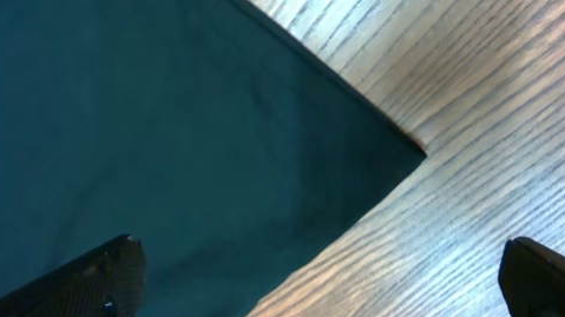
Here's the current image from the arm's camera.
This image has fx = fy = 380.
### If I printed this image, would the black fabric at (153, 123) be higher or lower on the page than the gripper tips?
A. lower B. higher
B. higher

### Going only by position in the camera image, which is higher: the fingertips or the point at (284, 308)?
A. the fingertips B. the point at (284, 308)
A. the fingertips

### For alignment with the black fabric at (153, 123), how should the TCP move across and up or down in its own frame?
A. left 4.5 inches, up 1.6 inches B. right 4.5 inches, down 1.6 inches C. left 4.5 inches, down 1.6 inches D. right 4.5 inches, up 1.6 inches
C. left 4.5 inches, down 1.6 inches

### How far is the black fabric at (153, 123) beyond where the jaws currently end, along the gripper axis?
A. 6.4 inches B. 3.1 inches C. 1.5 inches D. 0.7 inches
A. 6.4 inches

